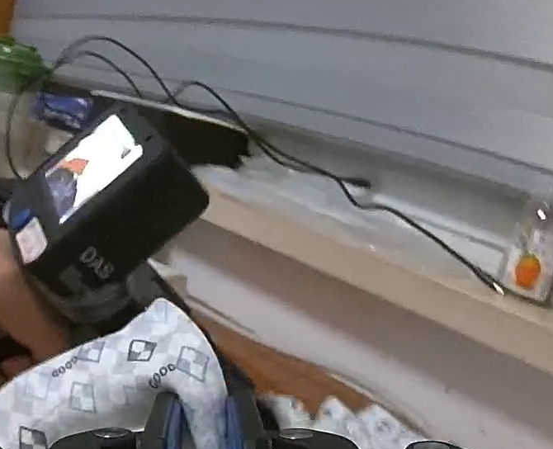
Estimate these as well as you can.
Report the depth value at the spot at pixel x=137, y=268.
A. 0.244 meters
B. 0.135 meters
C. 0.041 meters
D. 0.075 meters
A. 0.244 meters
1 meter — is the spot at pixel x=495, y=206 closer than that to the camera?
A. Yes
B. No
A. Yes
